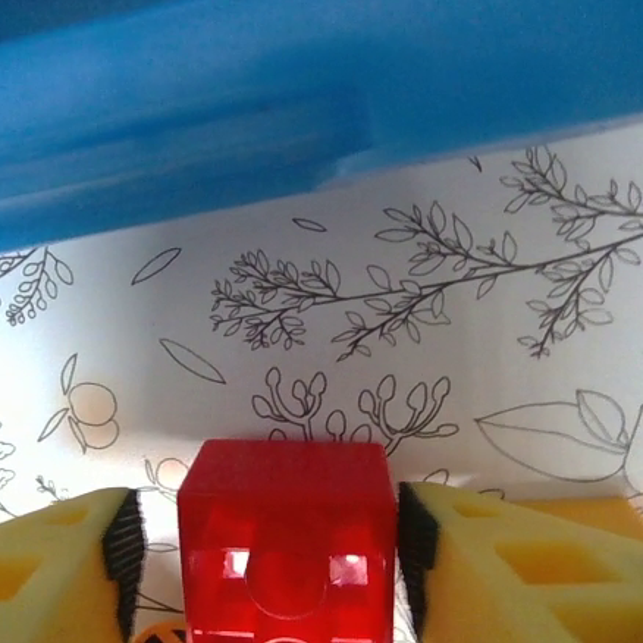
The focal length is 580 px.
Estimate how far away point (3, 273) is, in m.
0.107
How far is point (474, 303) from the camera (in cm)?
9.8
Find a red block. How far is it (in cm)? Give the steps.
Pixel: (285, 521)
Edges: (181, 543), (394, 543)
Apparent size = 394 - 181 = 213 px
True size ≈ 3.1 cm
Depth = focal length * true size / apparent size = 580 * 3.1 / 213 = 8.4 cm
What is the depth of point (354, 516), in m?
0.081
